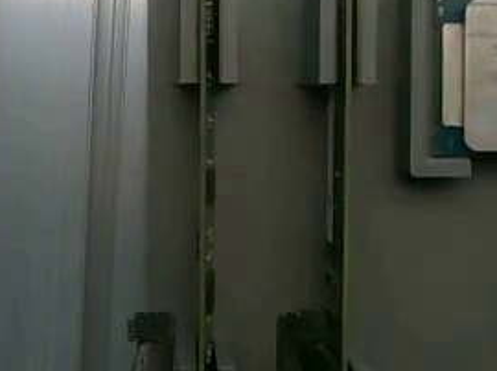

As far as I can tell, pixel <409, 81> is 21 centimetres from the camera.
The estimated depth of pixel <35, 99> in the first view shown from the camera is 21 centimetres.
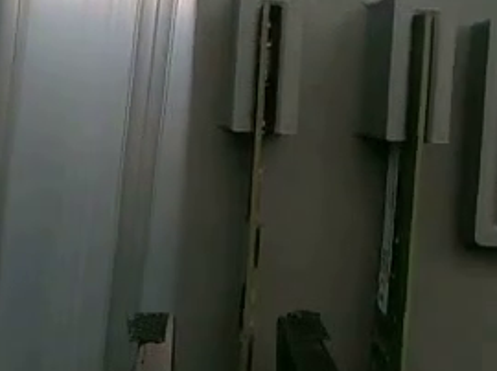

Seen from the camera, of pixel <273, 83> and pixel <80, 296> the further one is pixel <80, 296>.
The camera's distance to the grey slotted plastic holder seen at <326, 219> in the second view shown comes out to 20 centimetres.
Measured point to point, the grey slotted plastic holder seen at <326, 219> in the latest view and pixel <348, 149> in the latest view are 2 centimetres apart.
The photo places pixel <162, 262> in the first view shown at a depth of 21 centimetres.
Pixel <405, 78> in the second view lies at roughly 18 centimetres from the camera.
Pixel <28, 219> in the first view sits 21 centimetres from the camera.
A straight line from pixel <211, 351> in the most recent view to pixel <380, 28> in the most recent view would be 10 centimetres long.
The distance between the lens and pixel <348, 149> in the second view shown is 19 centimetres.
